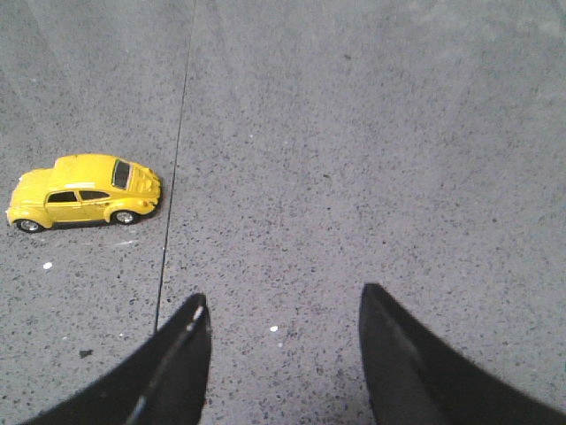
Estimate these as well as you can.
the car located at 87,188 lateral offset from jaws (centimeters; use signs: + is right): -14
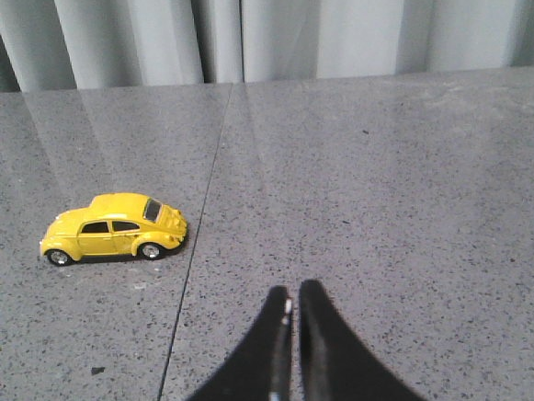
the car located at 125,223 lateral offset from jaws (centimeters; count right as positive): -13
